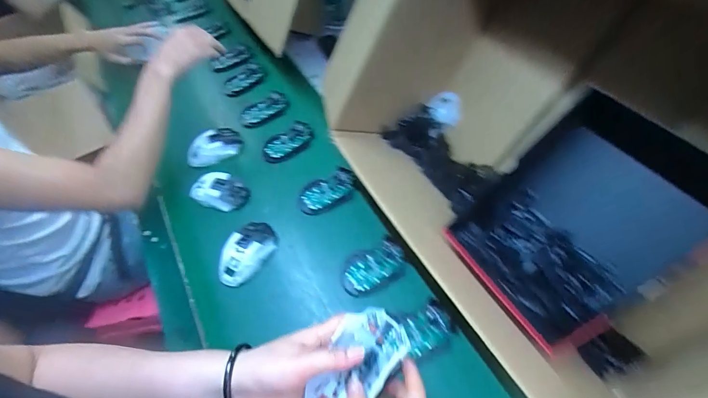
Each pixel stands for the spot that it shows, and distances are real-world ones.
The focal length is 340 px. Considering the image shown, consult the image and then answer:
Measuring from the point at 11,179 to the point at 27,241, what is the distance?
184mm

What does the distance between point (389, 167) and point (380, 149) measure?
0.04 metres

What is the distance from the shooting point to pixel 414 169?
2.021 ft

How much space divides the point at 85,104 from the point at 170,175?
1.230ft

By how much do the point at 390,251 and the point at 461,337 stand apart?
0.16 metres

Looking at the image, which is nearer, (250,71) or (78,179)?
(78,179)

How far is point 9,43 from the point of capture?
2.746 feet

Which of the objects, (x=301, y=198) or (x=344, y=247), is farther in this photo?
(x=301, y=198)

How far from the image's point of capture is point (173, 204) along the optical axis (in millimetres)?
694

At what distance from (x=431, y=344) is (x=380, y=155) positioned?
0.32 m

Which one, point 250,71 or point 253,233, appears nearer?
point 253,233

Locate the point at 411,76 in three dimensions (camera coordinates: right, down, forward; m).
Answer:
(0.109, -0.232, 0.653)

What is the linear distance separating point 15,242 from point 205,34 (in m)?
0.52

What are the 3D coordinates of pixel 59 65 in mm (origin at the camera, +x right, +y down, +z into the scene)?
(-755, -342, 879)

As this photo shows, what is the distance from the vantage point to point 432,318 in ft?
1.63

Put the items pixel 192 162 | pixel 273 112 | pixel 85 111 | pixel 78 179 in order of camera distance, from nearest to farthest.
1. pixel 78 179
2. pixel 192 162
3. pixel 273 112
4. pixel 85 111

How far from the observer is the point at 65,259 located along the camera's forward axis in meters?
0.71

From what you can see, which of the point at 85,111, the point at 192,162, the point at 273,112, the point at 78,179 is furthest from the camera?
the point at 85,111

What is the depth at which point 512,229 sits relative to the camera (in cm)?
44.7

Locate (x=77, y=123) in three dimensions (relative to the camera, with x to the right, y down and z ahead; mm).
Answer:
(-704, -193, 874)

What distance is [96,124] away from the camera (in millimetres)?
886

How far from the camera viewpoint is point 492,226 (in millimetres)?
462

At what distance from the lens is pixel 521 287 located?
17.35 inches
